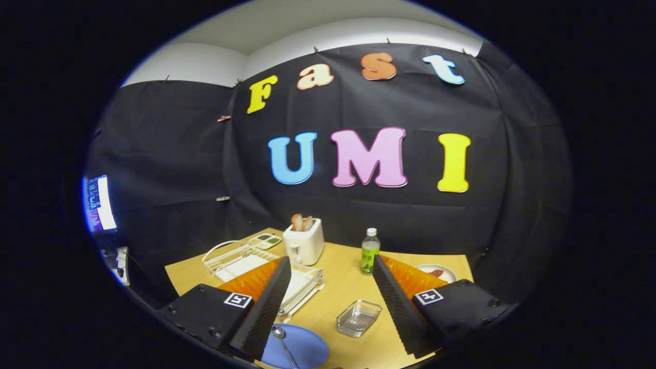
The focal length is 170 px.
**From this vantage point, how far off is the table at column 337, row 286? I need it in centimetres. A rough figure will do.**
47 centimetres

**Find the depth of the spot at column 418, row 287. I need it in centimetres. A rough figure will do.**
8 centimetres

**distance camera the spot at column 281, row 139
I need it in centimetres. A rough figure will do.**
86 centimetres

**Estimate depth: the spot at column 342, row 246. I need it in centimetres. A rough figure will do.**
77 centimetres

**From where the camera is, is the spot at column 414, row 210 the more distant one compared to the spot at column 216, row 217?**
no

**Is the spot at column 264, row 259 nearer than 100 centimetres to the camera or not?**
yes

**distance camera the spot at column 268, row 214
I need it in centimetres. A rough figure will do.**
100 centimetres

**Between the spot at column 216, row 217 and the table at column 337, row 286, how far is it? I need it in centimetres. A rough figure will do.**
100 centimetres

